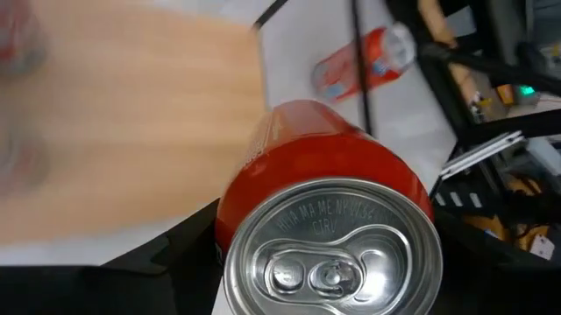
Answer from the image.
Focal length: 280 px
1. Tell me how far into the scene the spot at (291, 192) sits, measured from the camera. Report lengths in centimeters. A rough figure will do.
7 cm.
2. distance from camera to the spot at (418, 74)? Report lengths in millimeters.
549 mm.
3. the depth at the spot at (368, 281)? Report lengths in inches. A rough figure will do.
3 in.
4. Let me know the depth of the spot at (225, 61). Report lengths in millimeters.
279 mm.
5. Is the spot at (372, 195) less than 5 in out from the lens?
Yep.
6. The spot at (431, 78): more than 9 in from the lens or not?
Yep.
